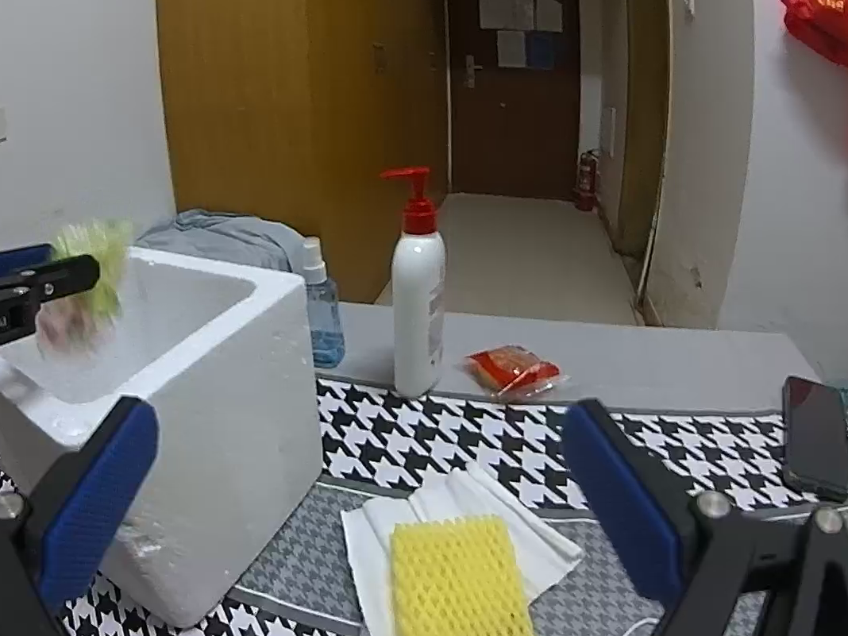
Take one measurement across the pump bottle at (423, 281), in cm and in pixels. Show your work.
Actual span ≈ 4.6 cm
Endpoints: (390, 283), (444, 280)
Span in the image = sqrt((444 - 390)^2 + (283 - 280)^2) = 54 px
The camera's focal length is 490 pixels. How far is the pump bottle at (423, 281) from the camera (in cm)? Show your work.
Depth = focal length * actual span / span in the image = 490 * 4.6 / 54 = 41.7 cm
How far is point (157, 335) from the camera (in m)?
0.360
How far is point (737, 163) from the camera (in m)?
1.027
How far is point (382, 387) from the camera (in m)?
0.445
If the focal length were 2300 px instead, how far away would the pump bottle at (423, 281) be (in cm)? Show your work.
Depth = focal length * actual span / span in the image = 2300 * 4.6 / 54 = 195.9 cm
